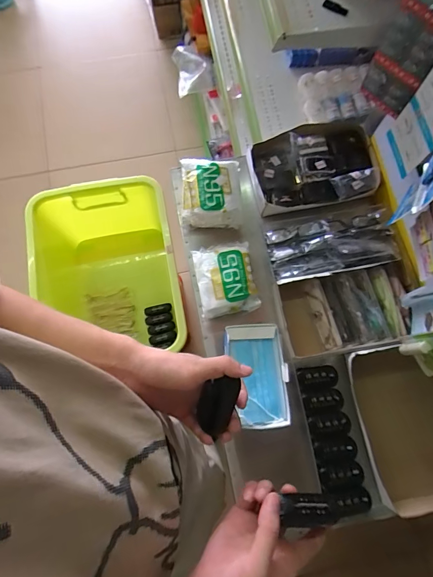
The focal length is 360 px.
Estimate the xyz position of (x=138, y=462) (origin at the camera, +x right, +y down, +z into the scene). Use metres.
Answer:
(-0.074, 0.166, 0.343)

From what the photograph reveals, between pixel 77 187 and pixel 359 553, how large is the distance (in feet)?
5.296

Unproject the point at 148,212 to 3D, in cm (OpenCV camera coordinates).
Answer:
(-22.1, -24.6, 117.2)

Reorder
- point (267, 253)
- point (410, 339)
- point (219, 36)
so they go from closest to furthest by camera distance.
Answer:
1. point (410, 339)
2. point (267, 253)
3. point (219, 36)

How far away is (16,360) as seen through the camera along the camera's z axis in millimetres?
284

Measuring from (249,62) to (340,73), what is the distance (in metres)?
0.371

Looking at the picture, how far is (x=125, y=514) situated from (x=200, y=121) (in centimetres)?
177.1

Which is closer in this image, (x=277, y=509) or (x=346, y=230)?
(x=277, y=509)

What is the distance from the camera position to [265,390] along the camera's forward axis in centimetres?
68.1

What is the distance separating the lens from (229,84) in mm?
1323

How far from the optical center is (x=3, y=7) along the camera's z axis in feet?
6.700

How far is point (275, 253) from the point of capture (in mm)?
785

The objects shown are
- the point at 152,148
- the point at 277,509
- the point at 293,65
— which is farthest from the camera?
the point at 152,148

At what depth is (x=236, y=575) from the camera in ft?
1.071

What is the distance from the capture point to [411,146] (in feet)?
2.121

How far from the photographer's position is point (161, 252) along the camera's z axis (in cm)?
132.8

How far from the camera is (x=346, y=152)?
32.81 inches

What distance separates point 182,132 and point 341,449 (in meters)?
1.717

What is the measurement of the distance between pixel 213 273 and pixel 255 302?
103 millimetres

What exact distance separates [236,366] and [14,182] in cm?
177.8

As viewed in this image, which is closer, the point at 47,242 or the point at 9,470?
the point at 9,470

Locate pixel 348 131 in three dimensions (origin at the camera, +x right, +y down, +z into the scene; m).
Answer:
(0.313, -0.373, 0.855)

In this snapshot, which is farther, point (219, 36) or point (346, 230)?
point (219, 36)
